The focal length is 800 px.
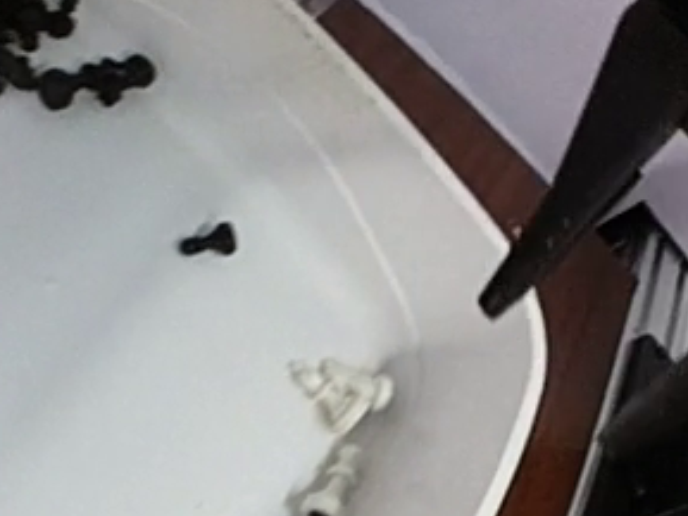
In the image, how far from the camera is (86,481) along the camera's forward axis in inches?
11.12

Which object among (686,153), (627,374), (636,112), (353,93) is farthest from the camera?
(686,153)

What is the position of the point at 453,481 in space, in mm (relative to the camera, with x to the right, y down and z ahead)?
(44, 87, 305)

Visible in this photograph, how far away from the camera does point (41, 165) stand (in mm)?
332

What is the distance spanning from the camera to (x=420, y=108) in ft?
1.672

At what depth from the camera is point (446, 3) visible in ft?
1.836

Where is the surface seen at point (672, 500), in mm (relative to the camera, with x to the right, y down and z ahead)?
(187, 131, 412)

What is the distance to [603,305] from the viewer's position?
52.2 centimetres

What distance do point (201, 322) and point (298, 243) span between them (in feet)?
0.231

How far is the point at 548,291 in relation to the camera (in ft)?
1.617

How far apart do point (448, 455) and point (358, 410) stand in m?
0.047

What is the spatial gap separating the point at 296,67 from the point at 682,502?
1.011 ft

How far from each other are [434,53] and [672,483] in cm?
34.7

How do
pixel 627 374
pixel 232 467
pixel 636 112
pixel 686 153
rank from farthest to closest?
pixel 686 153, pixel 627 374, pixel 232 467, pixel 636 112

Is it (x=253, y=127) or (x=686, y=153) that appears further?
(x=686, y=153)

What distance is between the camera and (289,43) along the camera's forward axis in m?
0.353

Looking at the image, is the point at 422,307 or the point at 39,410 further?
the point at 422,307

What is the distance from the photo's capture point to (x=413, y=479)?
322 millimetres

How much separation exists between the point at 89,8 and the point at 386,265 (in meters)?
0.195

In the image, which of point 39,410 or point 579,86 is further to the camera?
point 579,86

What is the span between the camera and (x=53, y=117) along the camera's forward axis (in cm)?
34.7

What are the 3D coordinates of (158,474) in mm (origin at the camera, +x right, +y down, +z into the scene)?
(-73, 84, 300)

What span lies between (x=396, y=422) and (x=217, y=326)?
0.091 meters
